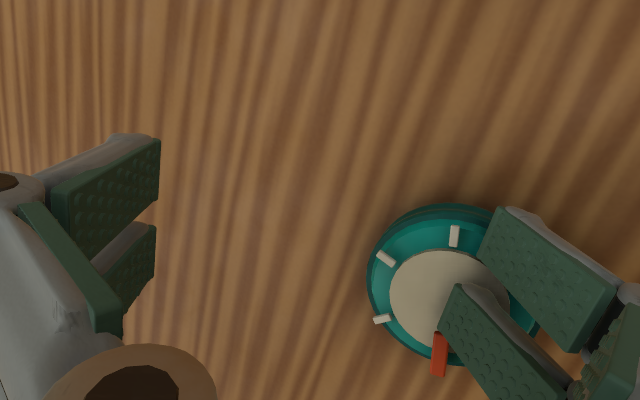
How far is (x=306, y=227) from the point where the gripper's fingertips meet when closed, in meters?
0.06

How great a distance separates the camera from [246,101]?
184 mm

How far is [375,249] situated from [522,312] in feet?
0.19

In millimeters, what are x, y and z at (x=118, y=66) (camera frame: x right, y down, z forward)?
(-115, -76, 210)

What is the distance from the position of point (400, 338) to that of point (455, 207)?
0.06m

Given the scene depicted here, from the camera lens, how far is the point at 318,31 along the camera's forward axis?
16.0 centimetres

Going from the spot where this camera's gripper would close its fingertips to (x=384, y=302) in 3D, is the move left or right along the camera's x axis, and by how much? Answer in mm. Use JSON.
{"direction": "right", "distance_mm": 26}

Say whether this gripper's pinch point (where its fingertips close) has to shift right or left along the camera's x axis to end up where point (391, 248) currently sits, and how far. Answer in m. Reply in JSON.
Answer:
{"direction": "right", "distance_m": 0.028}

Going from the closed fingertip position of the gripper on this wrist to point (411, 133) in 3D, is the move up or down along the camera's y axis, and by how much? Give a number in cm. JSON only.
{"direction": "up", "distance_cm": 4.2}

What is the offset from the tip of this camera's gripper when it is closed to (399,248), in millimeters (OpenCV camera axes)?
(31, 5, 19)

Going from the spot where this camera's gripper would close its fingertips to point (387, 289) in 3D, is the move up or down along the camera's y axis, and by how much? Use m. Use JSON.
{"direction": "down", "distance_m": 0.023}

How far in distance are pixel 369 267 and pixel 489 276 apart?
4.8 centimetres

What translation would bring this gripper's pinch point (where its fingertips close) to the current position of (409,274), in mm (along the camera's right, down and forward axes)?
(34, 15, 16)

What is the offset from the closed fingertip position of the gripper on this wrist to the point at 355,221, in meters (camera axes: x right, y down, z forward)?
(0.016, -0.004, 0.050)

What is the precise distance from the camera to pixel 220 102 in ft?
0.62

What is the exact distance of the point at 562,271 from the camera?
0.09 m

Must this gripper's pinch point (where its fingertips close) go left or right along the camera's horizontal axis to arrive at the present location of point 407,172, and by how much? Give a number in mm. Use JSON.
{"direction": "right", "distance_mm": 37}

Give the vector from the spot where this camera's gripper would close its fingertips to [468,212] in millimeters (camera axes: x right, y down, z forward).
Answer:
(55, -10, 11)

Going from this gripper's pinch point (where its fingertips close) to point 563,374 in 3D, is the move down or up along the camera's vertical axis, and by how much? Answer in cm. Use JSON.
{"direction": "down", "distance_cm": 3.2}

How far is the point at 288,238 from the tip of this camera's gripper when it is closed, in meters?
0.07
